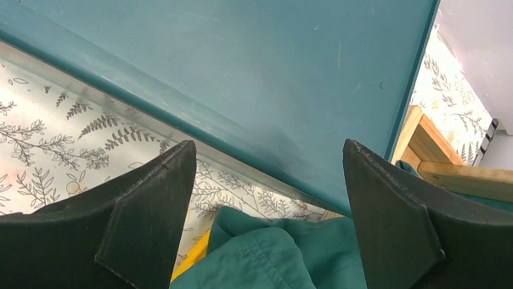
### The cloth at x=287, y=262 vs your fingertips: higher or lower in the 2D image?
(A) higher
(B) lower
B

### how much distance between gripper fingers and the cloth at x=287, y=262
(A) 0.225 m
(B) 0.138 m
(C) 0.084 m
B

